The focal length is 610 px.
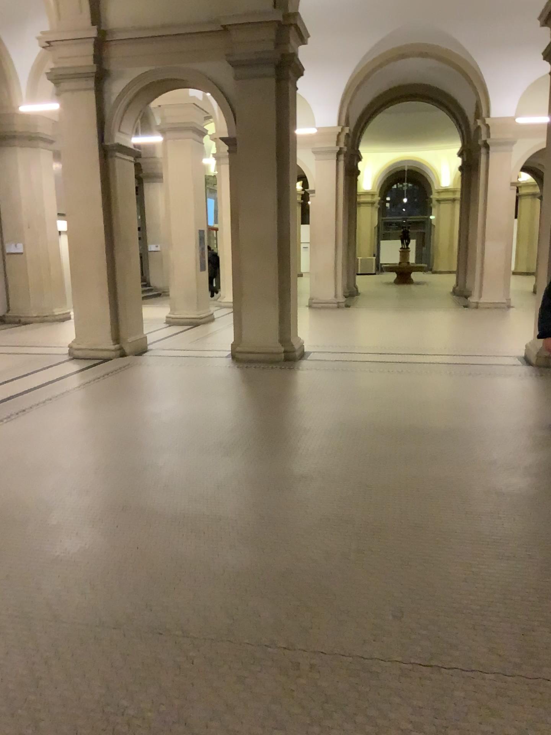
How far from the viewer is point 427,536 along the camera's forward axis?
11.4 feet

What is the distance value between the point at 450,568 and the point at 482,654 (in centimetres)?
67

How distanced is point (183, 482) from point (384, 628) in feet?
6.70

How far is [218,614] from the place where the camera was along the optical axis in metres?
2.78

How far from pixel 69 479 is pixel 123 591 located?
164 centimetres

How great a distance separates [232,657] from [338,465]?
227 centimetres

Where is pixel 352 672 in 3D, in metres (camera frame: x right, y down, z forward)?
(0.31, 1.23, 2.39)

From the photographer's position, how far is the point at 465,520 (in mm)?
3686

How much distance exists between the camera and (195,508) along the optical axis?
392 centimetres

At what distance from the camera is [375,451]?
489 cm

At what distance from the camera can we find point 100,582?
120 inches

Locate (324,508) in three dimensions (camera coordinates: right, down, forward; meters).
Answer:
(0.32, 0.95, 3.89)

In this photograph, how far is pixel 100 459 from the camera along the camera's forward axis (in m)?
4.79

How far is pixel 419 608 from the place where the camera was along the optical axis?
2.80 meters

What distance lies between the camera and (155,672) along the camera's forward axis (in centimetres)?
241

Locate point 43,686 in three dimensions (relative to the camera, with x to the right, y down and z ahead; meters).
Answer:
(-0.88, 1.24, 2.33)
